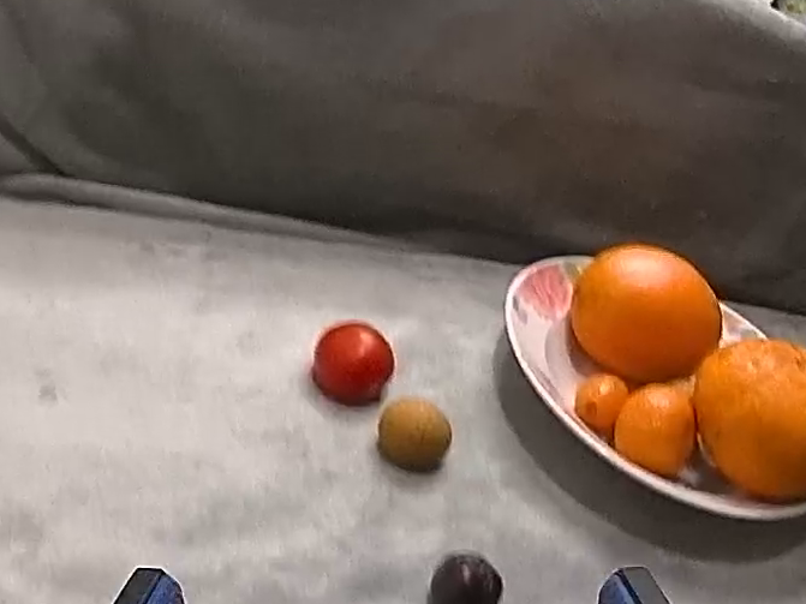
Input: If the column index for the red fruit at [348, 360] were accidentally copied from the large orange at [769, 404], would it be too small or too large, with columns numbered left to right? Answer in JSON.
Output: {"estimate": "too large"}
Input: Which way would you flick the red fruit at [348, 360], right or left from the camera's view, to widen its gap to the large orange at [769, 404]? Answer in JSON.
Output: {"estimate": "left"}
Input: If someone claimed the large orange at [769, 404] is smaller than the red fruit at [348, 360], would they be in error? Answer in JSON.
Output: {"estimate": "yes"}
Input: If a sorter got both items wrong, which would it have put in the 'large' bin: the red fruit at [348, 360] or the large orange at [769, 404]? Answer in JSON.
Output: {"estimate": "the red fruit"}
